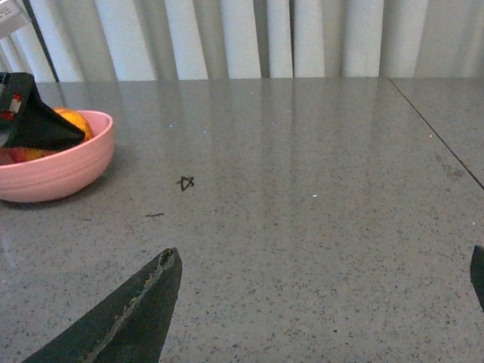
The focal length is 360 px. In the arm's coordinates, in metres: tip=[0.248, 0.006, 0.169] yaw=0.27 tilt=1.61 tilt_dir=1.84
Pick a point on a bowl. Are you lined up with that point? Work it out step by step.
Bowl: pixel (53, 177)
Going straight down, the gripper lands: below the image
Offset right in the image ≈ -0.207 m
Offset up in the image ≈ 0.186 m
Image right, in the arm's axes = (cos(yaw), sin(yaw)) = (cos(0.27), sin(0.27)) = (0.964, 0.267)
Image up, in the arm's axes = (-sin(yaw), cos(yaw)) = (-0.267, 0.964)
Move = offset right · image right + offset up · image up = -0.207 · (0.964, 0.267) + 0.186 · (-0.267, 0.964) = (-0.249, 0.124) m
Goal = tip + move = (0.248, 0.006) + (-0.249, 0.124) = (-0.001, 0.130) m
Length of the move = √((-0.249)² + 0.124²) = 0.278 m
Lined up (within 0.02 m)? 0.278 ≥ 0.02, so no
